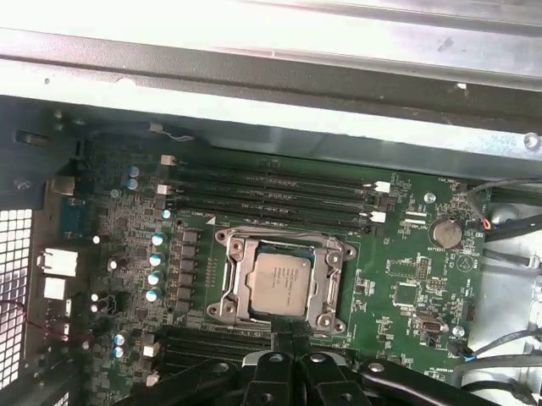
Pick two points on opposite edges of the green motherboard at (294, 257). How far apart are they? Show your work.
True span ~ 29.1 cm
Endpoints: (96, 271), (482, 244)
Span in pixels = sqrt((482 - 96)**2 + (271 - 244)**2) = 387 px
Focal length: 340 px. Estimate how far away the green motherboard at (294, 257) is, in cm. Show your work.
Depth = focal length * true span / span in pixels = 340 * 29.1 / 387 = 25.6 cm
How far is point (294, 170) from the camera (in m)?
0.246
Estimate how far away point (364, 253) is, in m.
0.248
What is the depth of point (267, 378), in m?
0.095
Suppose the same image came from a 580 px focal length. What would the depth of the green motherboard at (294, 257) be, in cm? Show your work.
Depth = focal length * true span / span in pixels = 580 * 29.1 / 387 = 43.6 cm
